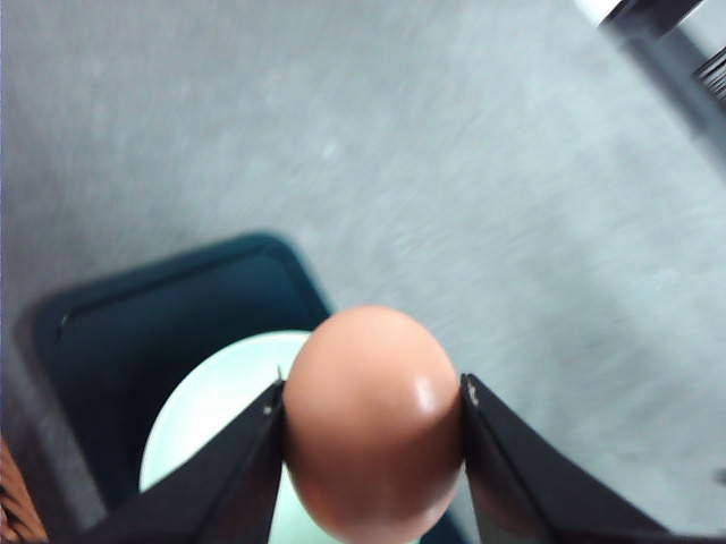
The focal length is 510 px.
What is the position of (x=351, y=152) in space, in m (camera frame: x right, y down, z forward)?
(-0.023, -0.102, 0.442)

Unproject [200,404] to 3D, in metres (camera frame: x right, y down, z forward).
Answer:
(-0.090, 0.067, 0.262)

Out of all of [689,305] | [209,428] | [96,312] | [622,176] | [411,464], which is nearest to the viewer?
[411,464]

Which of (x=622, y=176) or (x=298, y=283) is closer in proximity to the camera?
(x=298, y=283)

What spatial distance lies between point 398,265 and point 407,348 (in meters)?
0.301

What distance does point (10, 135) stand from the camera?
0.325 m

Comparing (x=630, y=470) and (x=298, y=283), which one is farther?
(x=630, y=470)

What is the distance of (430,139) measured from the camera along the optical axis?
49.3 centimetres

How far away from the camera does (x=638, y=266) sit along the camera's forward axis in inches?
21.42

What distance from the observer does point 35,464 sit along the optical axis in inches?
9.98

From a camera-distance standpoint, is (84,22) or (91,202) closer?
(91,202)

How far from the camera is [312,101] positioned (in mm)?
449

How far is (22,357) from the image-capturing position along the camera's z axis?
273mm

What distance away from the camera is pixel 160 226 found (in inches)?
13.43

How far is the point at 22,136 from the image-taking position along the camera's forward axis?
1.077ft

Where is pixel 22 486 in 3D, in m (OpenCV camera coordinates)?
(-0.138, 0.084, 0.200)

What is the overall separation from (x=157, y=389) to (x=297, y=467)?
21.3 centimetres

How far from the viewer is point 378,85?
0.496m

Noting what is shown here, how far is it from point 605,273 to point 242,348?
1.278 ft

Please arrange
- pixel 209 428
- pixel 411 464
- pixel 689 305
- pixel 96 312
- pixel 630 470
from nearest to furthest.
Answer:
pixel 411 464 < pixel 209 428 < pixel 96 312 < pixel 630 470 < pixel 689 305

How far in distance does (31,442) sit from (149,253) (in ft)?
0.406

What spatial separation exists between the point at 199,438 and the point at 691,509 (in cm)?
40.1

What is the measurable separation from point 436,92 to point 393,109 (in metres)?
0.067
